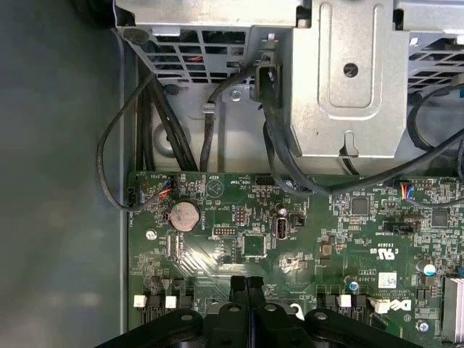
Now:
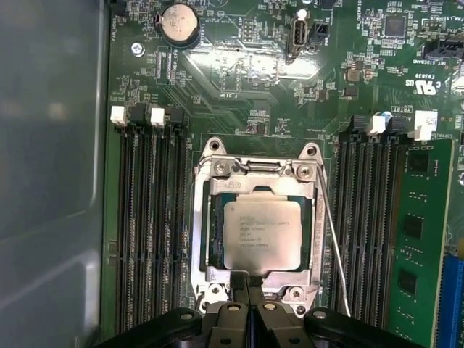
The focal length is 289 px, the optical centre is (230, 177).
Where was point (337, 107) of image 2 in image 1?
[314, 273]
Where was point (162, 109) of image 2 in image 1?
[174, 296]
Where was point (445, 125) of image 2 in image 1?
[403, 282]
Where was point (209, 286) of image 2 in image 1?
out of view
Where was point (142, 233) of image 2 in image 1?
out of view
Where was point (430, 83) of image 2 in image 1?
[390, 250]
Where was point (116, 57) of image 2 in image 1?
[134, 240]
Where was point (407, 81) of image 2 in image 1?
[371, 249]
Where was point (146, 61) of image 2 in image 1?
[158, 242]
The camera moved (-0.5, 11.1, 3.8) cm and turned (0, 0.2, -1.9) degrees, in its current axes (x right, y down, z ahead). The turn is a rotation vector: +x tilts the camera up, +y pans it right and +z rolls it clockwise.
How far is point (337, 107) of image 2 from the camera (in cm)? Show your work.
Same point in image 1: (314, 273)
Lens distortion: small
Without the rotation = (314, 273) rotated by (0, -0.2, 1.9) degrees = (310, 276)
Shift in y = 276 − 107 = 169 px
Pixels from centre = 276 − 177 = 99 px
Depth = (focal length × move down − pixels from centre × move ahead) ÷ shift = (289 × 11.1 − 99 × 3.8) ÷ 169 = (3207.9 − 376.2) ÷ 169 = 2831.7 ÷ 169 = 16.8 cm
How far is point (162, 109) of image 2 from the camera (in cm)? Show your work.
Same point in image 1: (174, 296)
Lens distortion: small
Without the rotation = (174, 296) rotated by (0, -0.2, 1.9) degrees = (169, 294)
Shift in y = 294 − 109 = 185 px
Pixels from centre = 294 − 177 = 117 px
Depth = (focal length × move down − pixels from centre × move ahead) ÷ shift = (289 × 11.1 − 117 × 3.8) ÷ 185 = (3207.9 − 444.6) ÷ 185 = 2763.3 ÷ 185 = 14.9 cm
